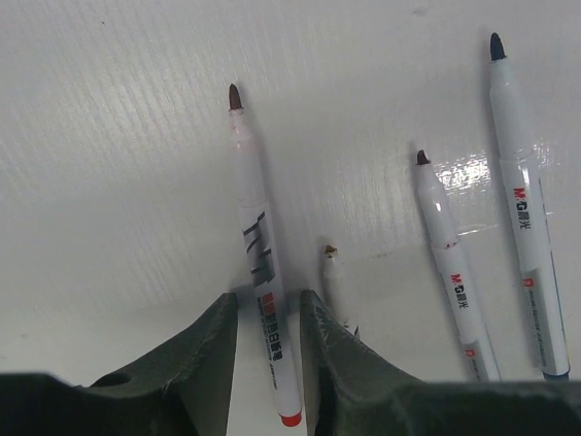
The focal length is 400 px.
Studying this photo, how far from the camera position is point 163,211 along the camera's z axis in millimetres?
133

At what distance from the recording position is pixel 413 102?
0.390 ft

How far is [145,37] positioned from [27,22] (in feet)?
0.106

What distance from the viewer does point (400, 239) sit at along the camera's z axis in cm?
13.6

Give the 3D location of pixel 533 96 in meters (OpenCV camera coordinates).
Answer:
(0.071, -0.036, 0.118)

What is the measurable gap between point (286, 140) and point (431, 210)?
51 millimetres

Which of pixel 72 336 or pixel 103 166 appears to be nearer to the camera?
pixel 103 166

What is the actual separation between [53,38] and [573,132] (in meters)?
0.155

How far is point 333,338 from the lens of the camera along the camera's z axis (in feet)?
0.312

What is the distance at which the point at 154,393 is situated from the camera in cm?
5.9

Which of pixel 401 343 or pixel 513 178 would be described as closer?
pixel 513 178

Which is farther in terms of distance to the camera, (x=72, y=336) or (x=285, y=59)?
(x=72, y=336)

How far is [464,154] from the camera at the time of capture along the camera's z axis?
4.90 inches

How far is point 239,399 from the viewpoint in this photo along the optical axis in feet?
0.548

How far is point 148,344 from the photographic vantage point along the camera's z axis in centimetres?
15.5

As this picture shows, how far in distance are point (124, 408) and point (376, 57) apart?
4.17 inches

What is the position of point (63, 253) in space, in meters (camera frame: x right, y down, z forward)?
(-0.080, 0.012, 0.139)

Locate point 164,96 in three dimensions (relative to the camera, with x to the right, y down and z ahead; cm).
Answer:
(-3.7, -3.6, 11.8)

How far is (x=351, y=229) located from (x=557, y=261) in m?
0.075

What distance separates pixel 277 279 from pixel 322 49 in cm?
7.4

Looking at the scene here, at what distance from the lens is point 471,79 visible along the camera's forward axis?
0.381ft
